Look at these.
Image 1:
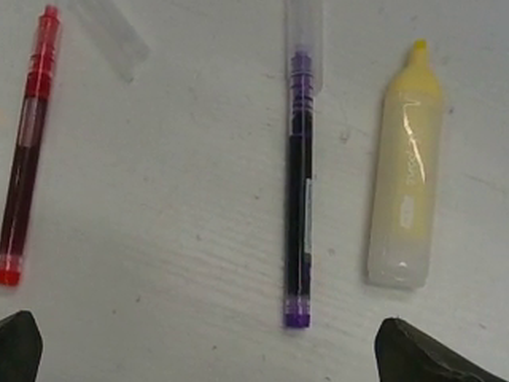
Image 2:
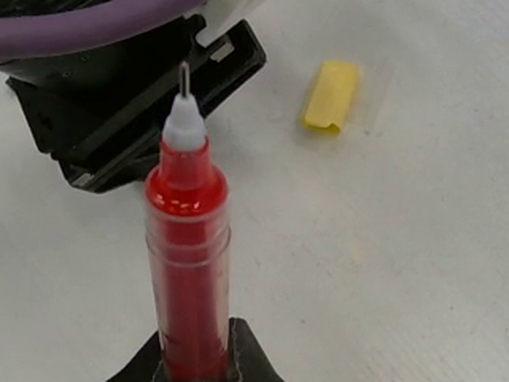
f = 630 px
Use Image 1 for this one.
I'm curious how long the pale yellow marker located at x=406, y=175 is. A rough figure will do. My estimate is 10 centimetres.
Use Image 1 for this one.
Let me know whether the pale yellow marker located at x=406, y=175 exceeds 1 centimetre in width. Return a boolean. True
